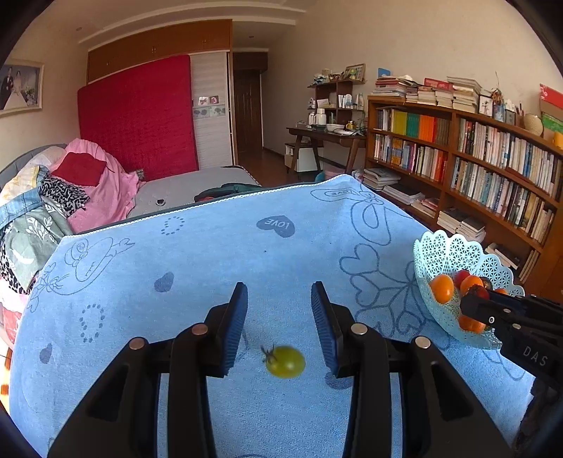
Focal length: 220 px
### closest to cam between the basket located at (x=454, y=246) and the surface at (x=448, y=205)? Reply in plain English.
That would be the basket located at (x=454, y=246).

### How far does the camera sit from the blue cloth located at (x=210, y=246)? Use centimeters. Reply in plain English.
About 34.1 cm from the camera.

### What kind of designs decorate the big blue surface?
It has butterfly-like outlines, hearts and clusters of small paw-like spots.

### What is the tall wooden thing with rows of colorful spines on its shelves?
A bookcase

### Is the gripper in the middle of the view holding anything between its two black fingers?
No, it isn't gripping anything

